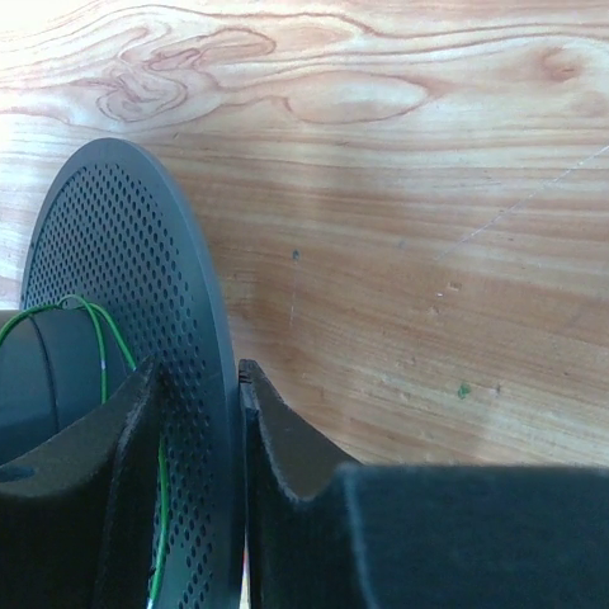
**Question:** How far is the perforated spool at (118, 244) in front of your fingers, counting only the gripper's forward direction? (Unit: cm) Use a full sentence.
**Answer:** Along the tool axis, the perforated spool at (118, 244) sits beyond the tool tip by 4.2 cm.

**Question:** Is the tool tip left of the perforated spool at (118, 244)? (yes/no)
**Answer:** No

